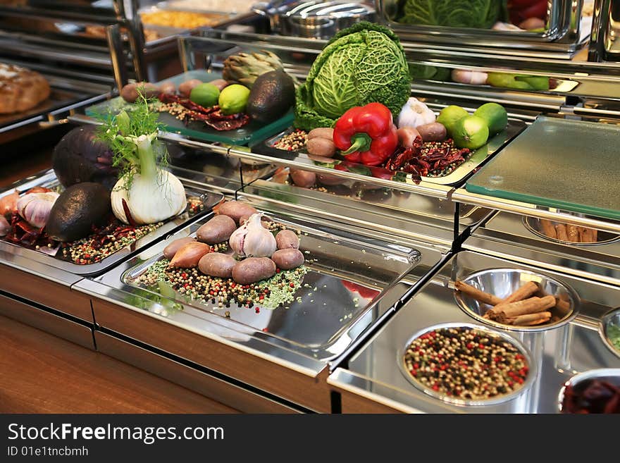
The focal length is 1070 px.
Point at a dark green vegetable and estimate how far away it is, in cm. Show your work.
Location: (353, 76)
Opposite edges: (295, 114), (401, 45)
Size in the image = sqrt((401 - 295)^2 + (114 - 45)^2) = 126 px
Real size: about 19.0 cm
Depth = focal length * real size / size in the image = 1070 * 19.0 / 126 = 161.3 cm
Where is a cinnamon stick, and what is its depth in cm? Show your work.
Location: (525, 306)
Opposite edges: (489, 311), (554, 301)
Size in the image = sqrt((554 - 489)^2 + (311 - 301)^2) = 66 px
Real size: about 8.2 cm
Depth = focal length * real size / size in the image = 1070 * 8.2 / 66 = 132.9 cm
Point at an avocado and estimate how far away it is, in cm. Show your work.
Location: (78, 211)
Opposite edges: (48, 235), (106, 189)
Size in the image = sqrt((106 - 48)^2 + (235 - 189)^2) = 74 px
Real size: about 10.5 cm
Depth = focal length * real size / size in the image = 1070 * 10.5 / 74 = 151.8 cm
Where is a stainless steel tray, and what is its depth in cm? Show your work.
Location: (313, 300)
Opposite edges: (104, 292), (439, 258)
Size in the image = sqrt((439 - 104)^2 + (292 - 258)^2) = 337 px
Real size: about 43.4 cm
Depth = focal length * real size / size in the image = 1070 * 43.4 / 337 = 137.8 cm
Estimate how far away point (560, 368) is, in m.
1.22
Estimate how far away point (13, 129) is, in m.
2.00
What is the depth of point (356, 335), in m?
1.28
